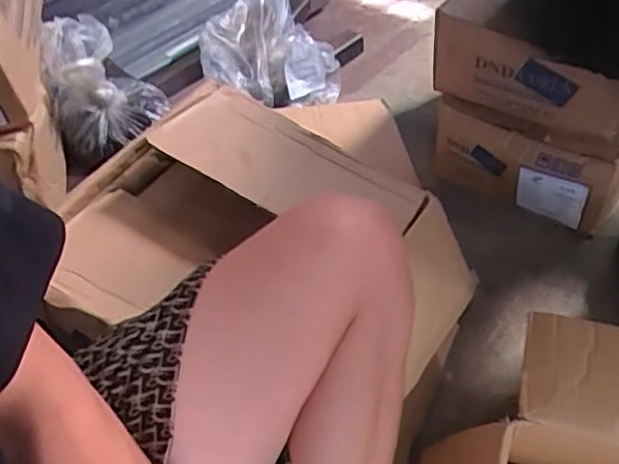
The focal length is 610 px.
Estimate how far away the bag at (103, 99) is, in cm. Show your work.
Edge pixels: (44, 22), (141, 133)
Real span ≈ 18.5 cm
Span in pixels = √((141 - 44)² + (133 - 22)²) = 147 px
Distance from the camera = focal length · real span / span in pixels = 610 · 18.5 / 147 = 76.8 cm
